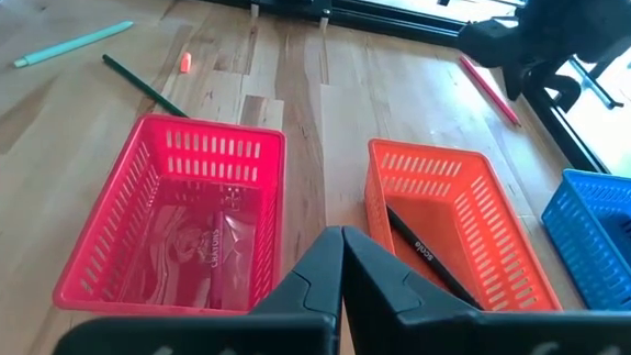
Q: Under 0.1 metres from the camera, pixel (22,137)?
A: nope
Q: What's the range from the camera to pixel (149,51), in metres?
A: around 0.424 metres
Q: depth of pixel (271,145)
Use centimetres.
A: around 28.9 centimetres
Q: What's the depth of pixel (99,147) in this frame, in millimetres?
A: around 311 millimetres
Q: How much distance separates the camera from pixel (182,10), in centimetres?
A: around 50.7 centimetres
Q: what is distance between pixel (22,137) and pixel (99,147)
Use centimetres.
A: around 6.3 centimetres
